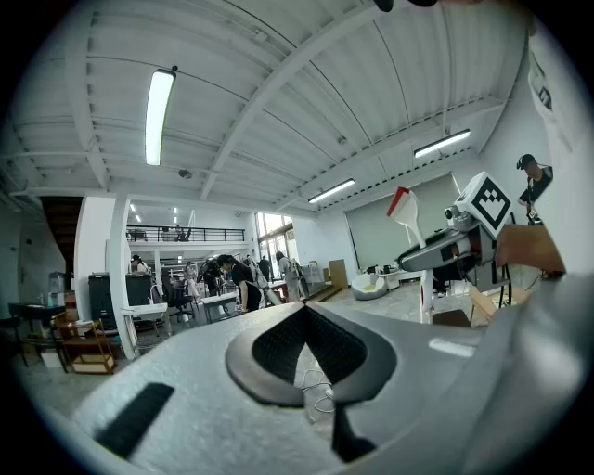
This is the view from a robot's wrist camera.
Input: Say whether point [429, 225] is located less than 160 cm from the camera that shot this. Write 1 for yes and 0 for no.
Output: 0
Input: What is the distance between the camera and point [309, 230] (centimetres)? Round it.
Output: Depth: 546 cm.
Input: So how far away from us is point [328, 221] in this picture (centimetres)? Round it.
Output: It's roughly 500 cm from the lens.
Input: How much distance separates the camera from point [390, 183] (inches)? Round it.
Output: Looks like 138 in.
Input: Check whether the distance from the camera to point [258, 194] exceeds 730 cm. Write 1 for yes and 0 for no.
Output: 0
